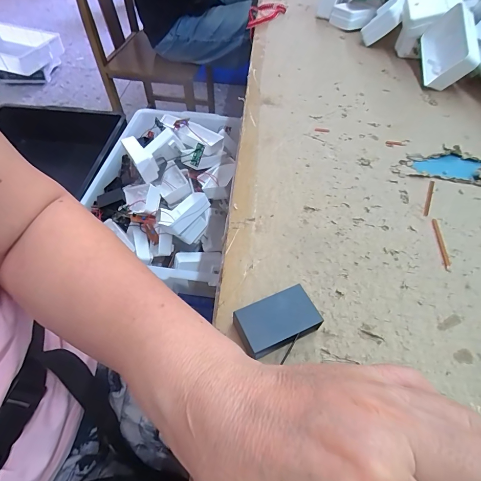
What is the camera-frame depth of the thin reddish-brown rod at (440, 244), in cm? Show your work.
Edge pixels: (434, 218), (448, 270)
Real size across the view ~ 4.3 cm
Apparent size = sqrt((448 - 434)**2 + (270 - 218)**2) = 54 px
Focal length ~ 310 px
Distance = focal length * real size / apparent size = 310 * 4.3 / 54 = 24.7 cm
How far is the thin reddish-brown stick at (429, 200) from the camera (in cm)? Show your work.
Edge pixels: (432, 180), (425, 216)
Real size across the view ~ 3.3 cm
Apparent size = sqrt((432 - 425)**2 + (216 - 180)**2) = 37 px
Distance = focal length * real size / apparent size = 310 * 3.3 / 37 = 27.6 cm
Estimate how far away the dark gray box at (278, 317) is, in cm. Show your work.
Edge pixels: (240, 338), (312, 302)
Real size across the view ~ 5.1 cm
Apparent size = sqrt((312 - 240)**2 + (338 - 302)**2) = 80 px
Distance = focal length * real size / apparent size = 310 * 5.1 / 80 = 19.8 cm
